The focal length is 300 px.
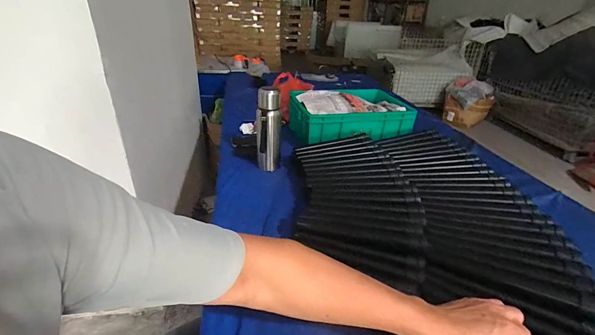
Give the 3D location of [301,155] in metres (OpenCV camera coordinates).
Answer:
(0.011, -0.037, 0.924)

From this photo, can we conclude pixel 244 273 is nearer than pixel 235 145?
Yes

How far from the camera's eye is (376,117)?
1027 millimetres

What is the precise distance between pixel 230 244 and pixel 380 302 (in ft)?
0.627

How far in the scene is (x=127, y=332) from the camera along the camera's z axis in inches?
44.75

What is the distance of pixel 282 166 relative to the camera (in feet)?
3.043

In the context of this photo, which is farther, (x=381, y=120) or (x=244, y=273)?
(x=381, y=120)

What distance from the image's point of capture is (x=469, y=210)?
0.672 meters

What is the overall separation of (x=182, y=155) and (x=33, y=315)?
6.180 feet

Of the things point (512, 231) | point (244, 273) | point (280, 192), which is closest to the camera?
point (244, 273)

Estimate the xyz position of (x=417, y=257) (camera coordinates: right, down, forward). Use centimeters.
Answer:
(21.6, 16.2, 54.6)

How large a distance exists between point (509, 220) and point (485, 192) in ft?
0.313

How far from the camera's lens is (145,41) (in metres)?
1.219

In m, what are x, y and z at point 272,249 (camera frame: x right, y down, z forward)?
(-0.027, 0.089, 0.329)

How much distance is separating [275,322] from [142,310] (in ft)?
3.236

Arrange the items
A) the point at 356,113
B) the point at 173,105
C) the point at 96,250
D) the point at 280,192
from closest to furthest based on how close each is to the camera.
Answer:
the point at 96,250, the point at 280,192, the point at 356,113, the point at 173,105

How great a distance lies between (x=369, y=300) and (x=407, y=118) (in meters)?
0.826

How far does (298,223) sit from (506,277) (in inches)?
14.58

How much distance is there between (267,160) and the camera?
35.49 inches

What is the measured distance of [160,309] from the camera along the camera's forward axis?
1206mm

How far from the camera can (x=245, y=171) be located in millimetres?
946

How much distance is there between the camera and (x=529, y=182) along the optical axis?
0.955 metres

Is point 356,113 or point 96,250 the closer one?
point 96,250
